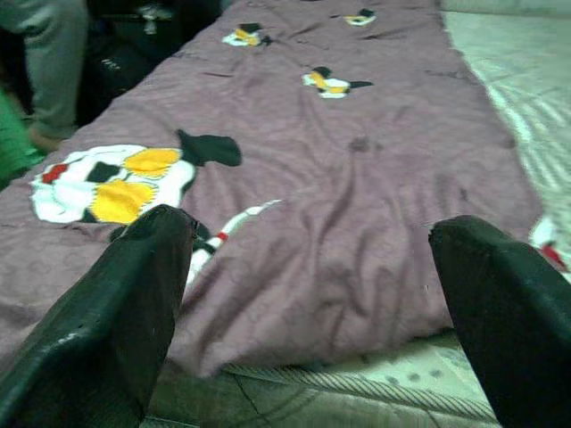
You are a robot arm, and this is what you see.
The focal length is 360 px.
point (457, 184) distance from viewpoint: 35.1cm
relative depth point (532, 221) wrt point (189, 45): -47.0cm
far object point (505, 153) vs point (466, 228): point (505, 153)
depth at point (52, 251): 31.1cm
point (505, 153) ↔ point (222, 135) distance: 36.7cm
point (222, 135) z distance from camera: 50.7cm
